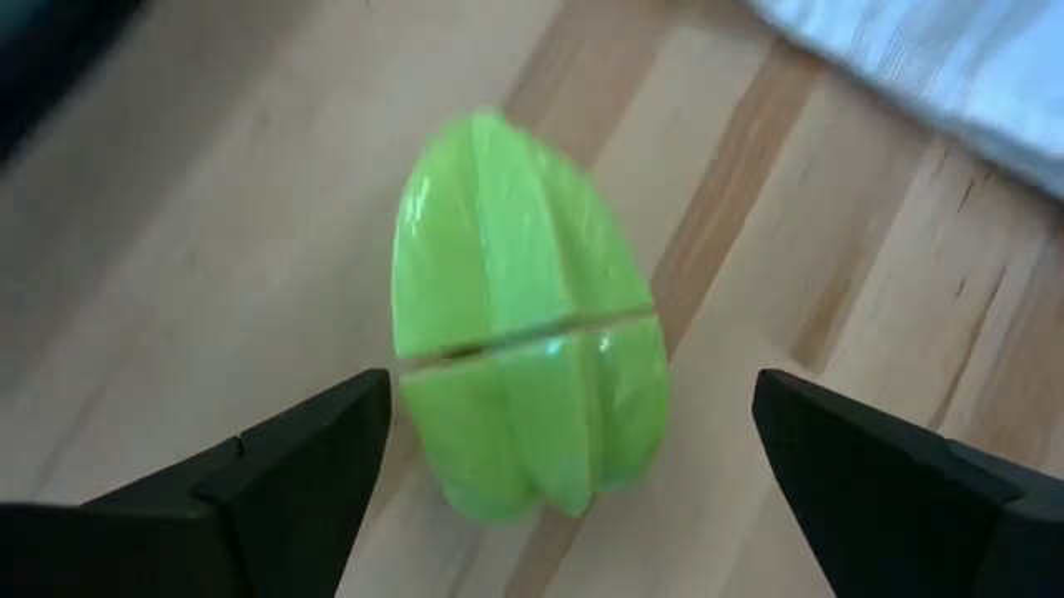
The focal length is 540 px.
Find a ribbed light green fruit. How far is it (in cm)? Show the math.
Location: (522, 293)
Edge pixels: (395, 334), (650, 297)
Span in pixels = √((650 - 395)² + (334 - 297)²) = 258 px
Actual span ≈ 4.9 cm
Depth = focal length × actual span / span in pixels = 540 × 4.9 / 258 = 10.3 cm
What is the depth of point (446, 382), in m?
0.097
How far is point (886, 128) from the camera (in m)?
0.164
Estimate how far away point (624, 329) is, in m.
0.099
